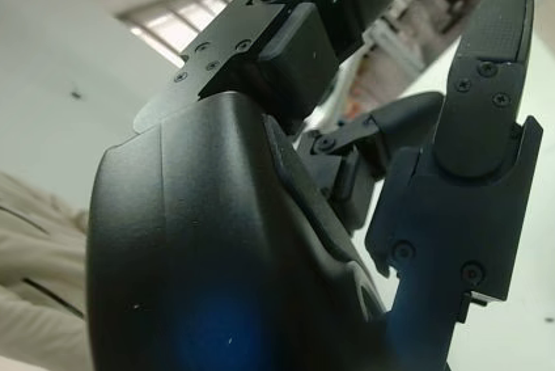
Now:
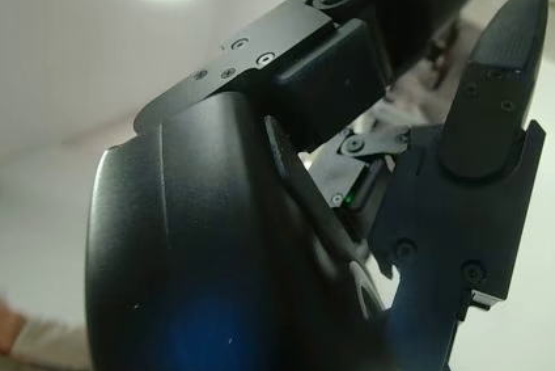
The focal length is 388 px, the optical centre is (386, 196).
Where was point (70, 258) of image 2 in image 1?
[18, 83]
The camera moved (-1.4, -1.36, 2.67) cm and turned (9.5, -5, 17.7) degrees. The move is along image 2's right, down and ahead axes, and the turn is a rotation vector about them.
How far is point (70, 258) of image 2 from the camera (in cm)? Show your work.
In image 1: (18, 83)
Lens distortion: too large to triangulate
Depth by eye ≈ 267.9 cm
